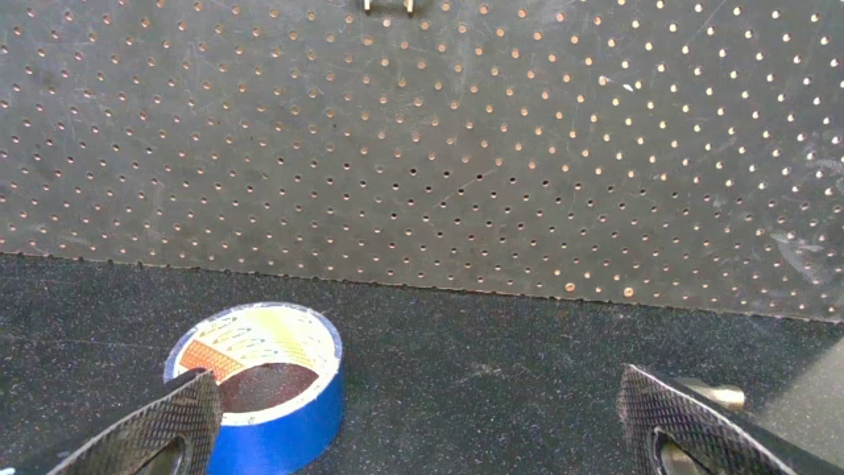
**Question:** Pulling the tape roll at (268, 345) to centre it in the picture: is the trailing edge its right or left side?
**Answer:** Left.

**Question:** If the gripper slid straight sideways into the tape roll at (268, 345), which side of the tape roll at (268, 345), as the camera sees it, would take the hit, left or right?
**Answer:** Right.

